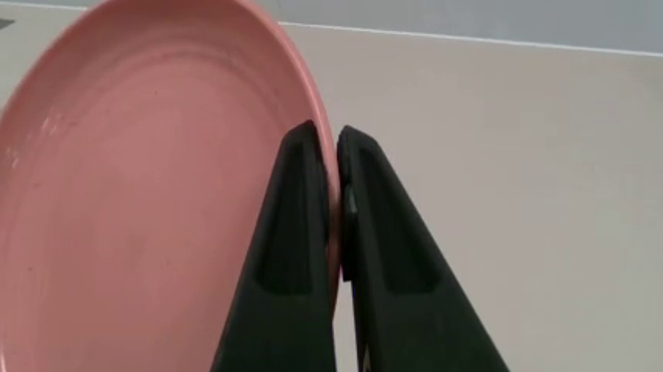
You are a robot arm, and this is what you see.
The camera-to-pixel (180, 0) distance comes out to 15 centimeters.
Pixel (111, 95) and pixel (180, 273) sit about 7 centimeters from each other.
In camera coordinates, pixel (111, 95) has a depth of 17 centimeters.
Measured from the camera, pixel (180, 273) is 15 centimeters away.
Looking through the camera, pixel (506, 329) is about 40 centimeters away.
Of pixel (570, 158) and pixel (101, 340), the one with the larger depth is pixel (570, 158).
